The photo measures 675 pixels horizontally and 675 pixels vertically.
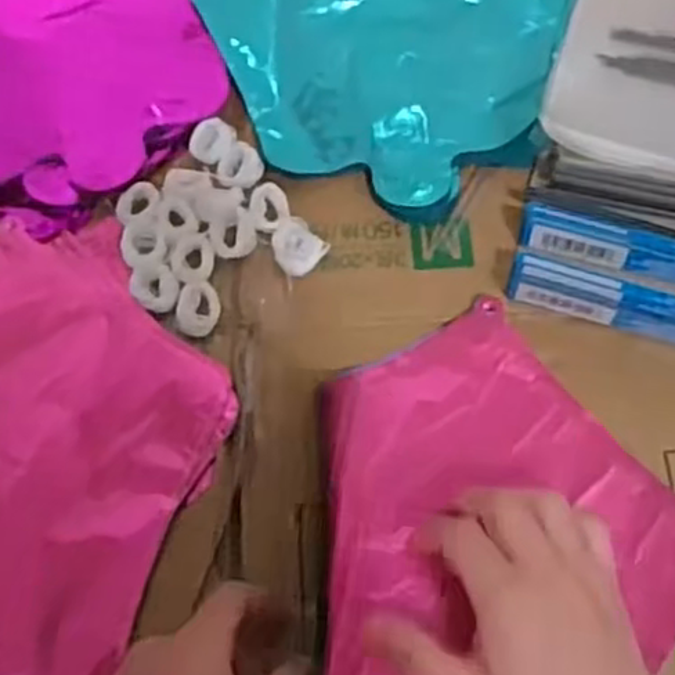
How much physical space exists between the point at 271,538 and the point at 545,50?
327 millimetres

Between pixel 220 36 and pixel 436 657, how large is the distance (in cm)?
37.7

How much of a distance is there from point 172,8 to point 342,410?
0.300m

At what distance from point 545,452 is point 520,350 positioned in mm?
54

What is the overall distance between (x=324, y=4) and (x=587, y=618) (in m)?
0.389

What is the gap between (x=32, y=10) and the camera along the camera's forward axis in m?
0.596

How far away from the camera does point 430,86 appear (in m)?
0.544

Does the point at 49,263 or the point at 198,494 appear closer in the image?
the point at 198,494

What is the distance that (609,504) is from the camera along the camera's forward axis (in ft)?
1.453

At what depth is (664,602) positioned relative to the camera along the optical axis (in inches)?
16.74

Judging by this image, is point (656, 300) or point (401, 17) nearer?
point (656, 300)

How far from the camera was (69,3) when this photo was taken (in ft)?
1.963

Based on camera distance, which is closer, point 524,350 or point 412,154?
point 524,350

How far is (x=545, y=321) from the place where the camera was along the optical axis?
48.3cm

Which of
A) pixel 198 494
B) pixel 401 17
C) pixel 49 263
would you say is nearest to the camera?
pixel 198 494

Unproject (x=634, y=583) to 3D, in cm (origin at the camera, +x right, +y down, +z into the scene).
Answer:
(13.7, 11.3, 43.0)

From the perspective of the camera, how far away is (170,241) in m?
0.505

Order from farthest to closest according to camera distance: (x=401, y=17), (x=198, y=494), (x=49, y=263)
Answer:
(x=401, y=17)
(x=49, y=263)
(x=198, y=494)

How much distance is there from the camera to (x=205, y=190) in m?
0.518

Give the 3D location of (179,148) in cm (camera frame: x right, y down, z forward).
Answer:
(-9.3, -11.1, 53.6)

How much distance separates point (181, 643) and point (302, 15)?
1.232 feet

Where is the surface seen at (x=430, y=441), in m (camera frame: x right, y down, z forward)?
(0.046, 0.052, 0.461)

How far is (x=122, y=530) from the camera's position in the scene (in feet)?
1.457
